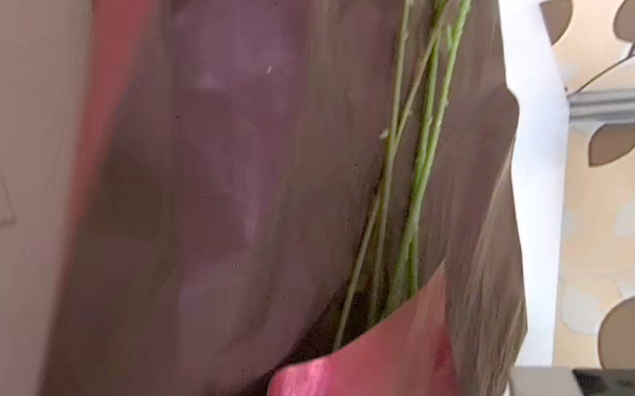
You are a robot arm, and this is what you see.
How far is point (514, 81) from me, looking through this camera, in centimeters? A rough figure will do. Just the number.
58
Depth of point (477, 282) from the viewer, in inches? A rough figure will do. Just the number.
18
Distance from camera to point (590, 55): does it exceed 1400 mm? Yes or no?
No
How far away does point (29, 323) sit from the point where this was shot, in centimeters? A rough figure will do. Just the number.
13
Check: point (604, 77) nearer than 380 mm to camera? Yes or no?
No
